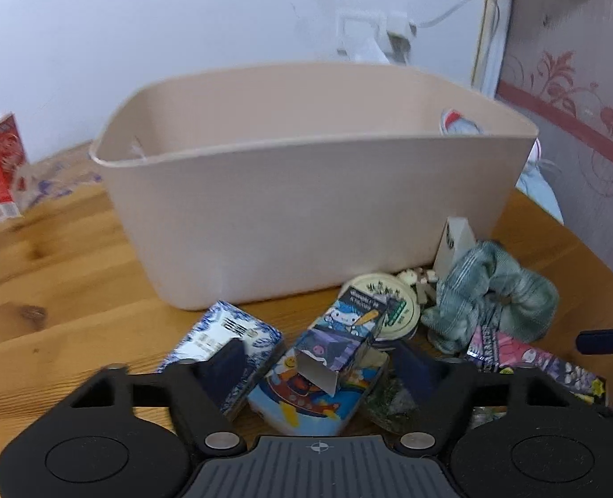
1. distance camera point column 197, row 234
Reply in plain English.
6 inches or so.
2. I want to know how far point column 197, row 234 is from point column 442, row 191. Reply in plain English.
Close to 5 inches.
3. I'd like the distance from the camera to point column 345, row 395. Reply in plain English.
Roughly 6 inches from the viewpoint.
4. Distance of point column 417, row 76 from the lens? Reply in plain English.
That's 12 inches.
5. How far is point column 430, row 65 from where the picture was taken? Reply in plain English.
The camera is 25 inches from point column 430, row 65.
